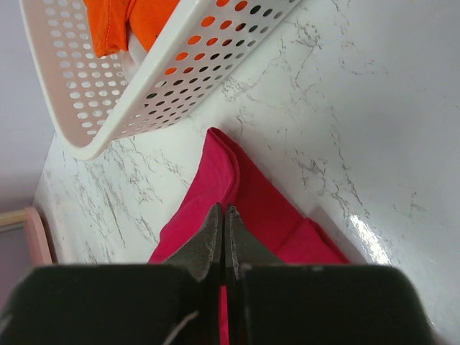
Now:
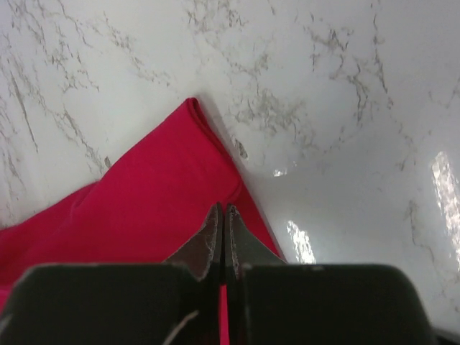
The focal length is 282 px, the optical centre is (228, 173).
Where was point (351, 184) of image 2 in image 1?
hidden
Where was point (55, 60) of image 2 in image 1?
[132, 181]
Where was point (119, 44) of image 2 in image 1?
[172, 170]
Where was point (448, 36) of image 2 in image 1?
[393, 164]
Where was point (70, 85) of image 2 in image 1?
[143, 199]
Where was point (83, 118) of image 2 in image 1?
[153, 223]
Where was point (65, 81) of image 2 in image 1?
[139, 196]
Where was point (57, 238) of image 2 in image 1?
hidden
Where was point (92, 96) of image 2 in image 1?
[158, 207]
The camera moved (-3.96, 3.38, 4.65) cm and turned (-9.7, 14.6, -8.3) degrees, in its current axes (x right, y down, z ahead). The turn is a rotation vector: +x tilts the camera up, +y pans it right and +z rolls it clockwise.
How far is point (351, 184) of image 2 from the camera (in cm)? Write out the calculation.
In image 1: hidden, so can't triangulate
Depth by eye ≈ 13.9 cm
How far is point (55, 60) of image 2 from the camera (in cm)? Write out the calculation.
In image 1: (132, 181)
Lens distortion: small
Without the rotation = (132, 181) rotated by (9.7, -14.6, 8.3) degrees = (43, 109)
Disparity in y = 109 − 60 = 49 px
Pixels from centre = 109 − 173 = -64 px
Depth = (focal length × move down − pixels from centre × move ahead) / disparity = (282 × 3.38 − (-64) × 4.65) / 49 = (953.16 − (-297.6)) / 49 = 1250.76 / 49 = 25.5 cm
